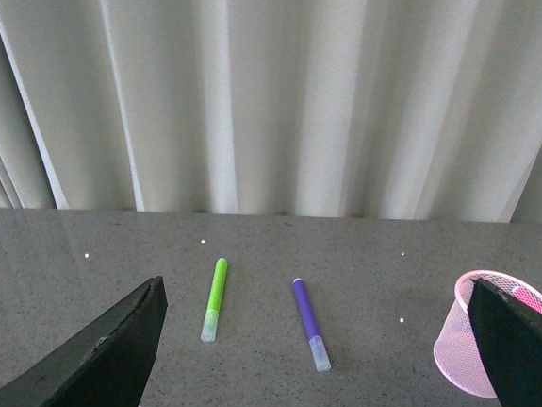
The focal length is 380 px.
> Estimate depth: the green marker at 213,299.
~46.9cm
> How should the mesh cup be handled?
Grip its rim or side gently so that it doesn't bend or tip over.
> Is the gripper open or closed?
It's open.
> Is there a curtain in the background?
Yes, a pale one.
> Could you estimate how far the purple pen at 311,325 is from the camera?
~43.8cm
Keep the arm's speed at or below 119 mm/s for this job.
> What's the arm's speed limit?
The arm's speed limit is 119 mm/s.
